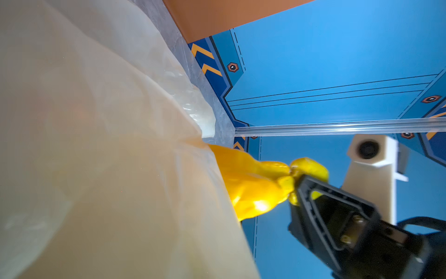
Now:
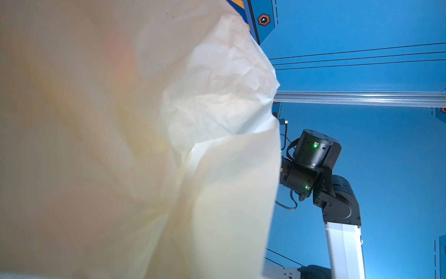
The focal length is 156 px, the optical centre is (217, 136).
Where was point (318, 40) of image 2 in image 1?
[282, 82]
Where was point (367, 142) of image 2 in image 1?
[345, 169]
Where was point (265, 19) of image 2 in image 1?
[233, 66]
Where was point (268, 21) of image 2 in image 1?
[236, 68]
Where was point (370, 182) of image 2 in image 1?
hidden
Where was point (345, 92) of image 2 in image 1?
[316, 124]
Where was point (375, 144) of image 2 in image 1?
hidden
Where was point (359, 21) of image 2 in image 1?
[313, 66]
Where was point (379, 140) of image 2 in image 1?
hidden
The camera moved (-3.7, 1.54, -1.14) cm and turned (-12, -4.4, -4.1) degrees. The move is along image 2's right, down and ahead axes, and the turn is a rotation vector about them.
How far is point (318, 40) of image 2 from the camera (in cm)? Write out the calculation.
Same point in image 1: (282, 82)
Lens distortion: small, but non-square pixels can throw off triangulation
Depth: about 56.5 cm
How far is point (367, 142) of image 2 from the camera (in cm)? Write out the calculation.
Same point in image 1: (345, 169)
Lens distortion: small
Without the rotation = (345, 169) rotated by (12, 4.4, 4.1) degrees = (361, 147)
Parallax in x = 361 - 367 = -6 px, too small to triangulate
Depth: about 70.5 cm
